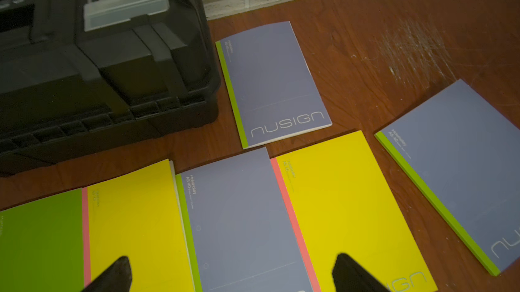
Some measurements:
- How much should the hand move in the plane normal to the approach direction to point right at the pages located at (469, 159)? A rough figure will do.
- Move the gripper 13 inches right and 3 inches down.
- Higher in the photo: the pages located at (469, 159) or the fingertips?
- The pages located at (469, 159) is higher in the photo.
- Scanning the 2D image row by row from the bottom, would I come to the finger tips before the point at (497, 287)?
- No.
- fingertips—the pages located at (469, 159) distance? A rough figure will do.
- 16 inches, roughly.
